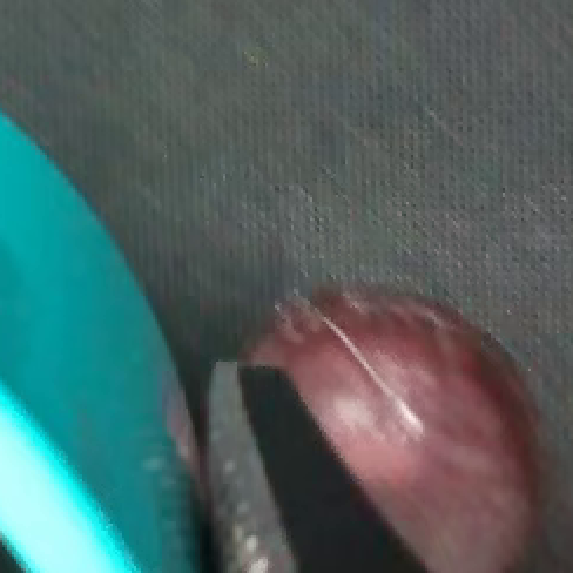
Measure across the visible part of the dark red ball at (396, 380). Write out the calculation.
Actual size ≈ 5.3 cm
Edge pixels: (319, 291), (533, 538)
Apparent size = sqrt((533 - 319)^2 + (538 - 291)^2) = 327 px
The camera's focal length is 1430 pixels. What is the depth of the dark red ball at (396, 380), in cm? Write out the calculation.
Depth = focal length * actual size / apparent size = 1430 * 5.3 / 327 = 23.2 cm
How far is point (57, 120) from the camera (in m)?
0.278
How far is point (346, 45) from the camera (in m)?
0.272
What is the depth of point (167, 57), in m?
0.275
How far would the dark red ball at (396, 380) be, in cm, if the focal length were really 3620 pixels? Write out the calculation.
Depth = focal length * actual size / apparent size = 3620 * 5.3 / 327 = 58.7 cm
